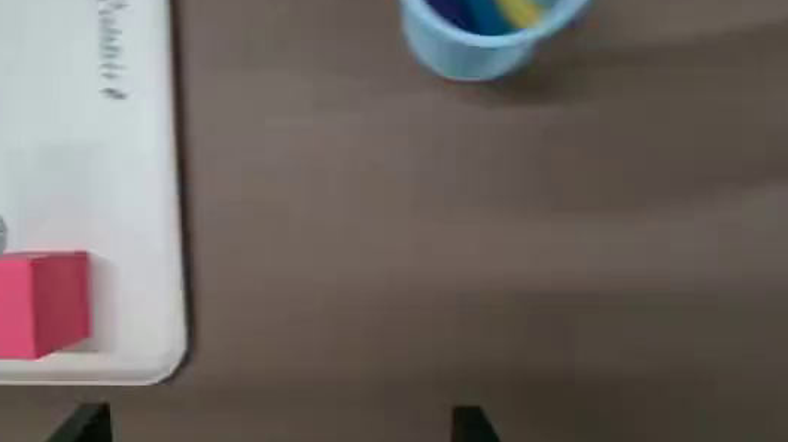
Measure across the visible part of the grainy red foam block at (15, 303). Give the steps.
Actual span ≈ 6.1 cm
Edges: (14, 253), (18, 357)
Apparent span = √((18 - 14)² + (357 - 253)²) = 104 px
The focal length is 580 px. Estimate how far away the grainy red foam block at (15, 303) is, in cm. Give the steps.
Depth = focal length × actual span / apparent span = 580 × 6.1 / 104 = 34.0 cm
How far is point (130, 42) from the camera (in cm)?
38.0
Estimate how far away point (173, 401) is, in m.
0.39
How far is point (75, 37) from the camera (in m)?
0.39
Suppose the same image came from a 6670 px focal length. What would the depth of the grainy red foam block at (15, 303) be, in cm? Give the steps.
Depth = focal length × actual span / apparent span = 6670 × 6.1 / 104 = 391.2 cm
